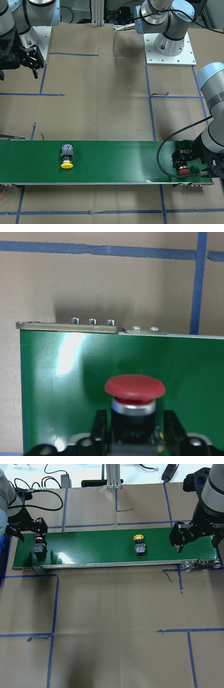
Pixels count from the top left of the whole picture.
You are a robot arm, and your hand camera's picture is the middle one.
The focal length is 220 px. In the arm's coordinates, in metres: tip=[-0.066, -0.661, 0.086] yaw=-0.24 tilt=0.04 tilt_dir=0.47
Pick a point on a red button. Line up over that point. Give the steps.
Red button: pixel (134, 393)
Going straight down, the gripper lands at: (138, 422)
Error right in the picture ≈ -0.004 m
Error up in the picture ≈ 0.029 m
Picture right, in the arm's axes = (cos(yaw), sin(yaw)) = (cos(-0.24), sin(-0.24)) = (0.971, -0.238)
Picture up, in the arm's axes = (-sin(yaw), cos(yaw)) = (0.238, 0.971)
Move = error right × picture right + error up × picture up = -0.004 × (0.971, -0.238) + 0.029 × (0.238, 0.971) = (0.003, 0.029) m
Goal = tip + move = (-0.066, -0.661) + (0.003, 0.029) = (-0.063, -0.632) m
Distance to move = √(0.003² + 0.029²) = 0.029 m
Lined up to begin with (within 0.02 m)? 0.029 ≥ 0.02, so no
